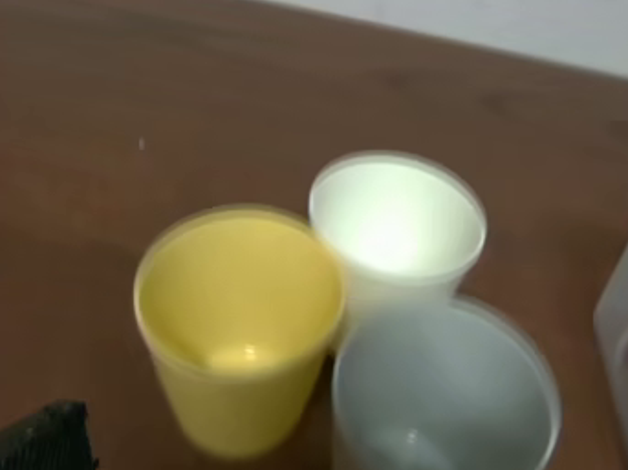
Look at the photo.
Say which is nearer to the lens: the spot at pixel (118, 372) or the spot at pixel (4, 445).
the spot at pixel (4, 445)
Say which is nearer to the lens: the spot at pixel (61, 447) or the spot at pixel (469, 143).
the spot at pixel (61, 447)
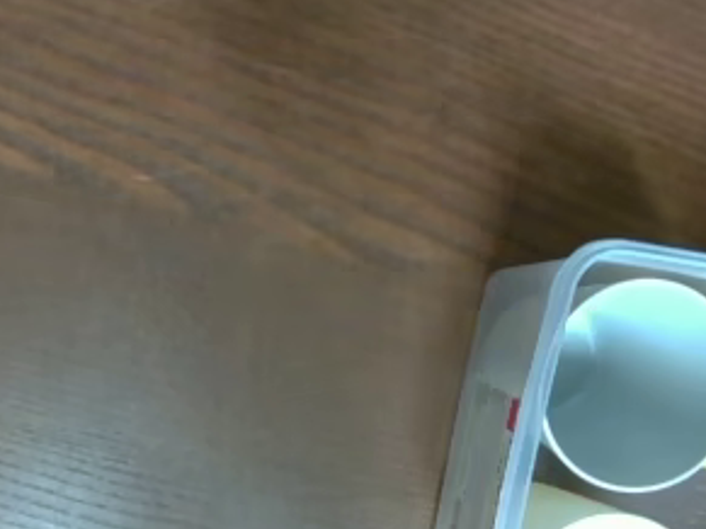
Say which is nearer to the lens: the spot at pixel (690, 297) or the spot at pixel (585, 192).
the spot at pixel (690, 297)
